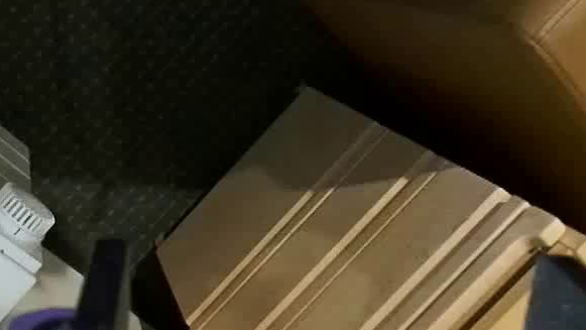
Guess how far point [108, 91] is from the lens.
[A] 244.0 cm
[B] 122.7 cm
B

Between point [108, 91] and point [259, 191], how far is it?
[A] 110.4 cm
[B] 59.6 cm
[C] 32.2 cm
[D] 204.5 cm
C

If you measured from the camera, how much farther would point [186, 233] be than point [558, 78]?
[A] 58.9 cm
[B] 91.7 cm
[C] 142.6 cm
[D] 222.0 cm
A

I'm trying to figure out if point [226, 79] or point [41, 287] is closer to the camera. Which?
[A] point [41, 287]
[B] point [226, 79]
A

